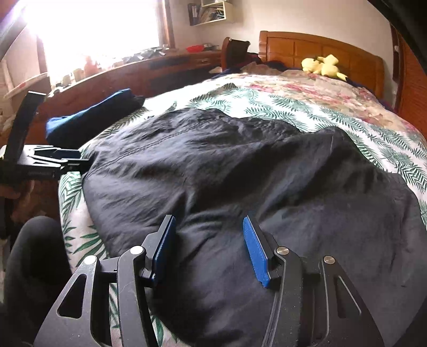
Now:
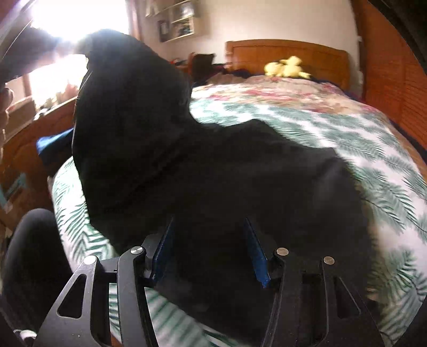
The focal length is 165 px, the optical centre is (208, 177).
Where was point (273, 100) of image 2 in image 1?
[320, 100]
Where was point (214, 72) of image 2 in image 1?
[248, 61]
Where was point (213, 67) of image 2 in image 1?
[247, 55]
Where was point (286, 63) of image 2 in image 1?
[323, 61]
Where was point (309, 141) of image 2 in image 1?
[372, 157]
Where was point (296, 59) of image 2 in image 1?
[333, 58]
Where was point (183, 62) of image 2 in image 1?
[214, 47]
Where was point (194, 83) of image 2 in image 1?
[227, 69]
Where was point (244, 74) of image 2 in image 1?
[279, 66]
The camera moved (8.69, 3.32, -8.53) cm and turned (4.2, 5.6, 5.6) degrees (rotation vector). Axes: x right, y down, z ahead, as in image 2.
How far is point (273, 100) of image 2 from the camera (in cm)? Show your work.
Match in image 1: (320, 100)
Lens distortion: too large to triangulate
Depth by eye ≈ 71.1 cm
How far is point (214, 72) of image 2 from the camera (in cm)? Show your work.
Match in image 1: (248, 61)
Lens distortion: too large to triangulate
Depth by eye ≈ 148.2 cm
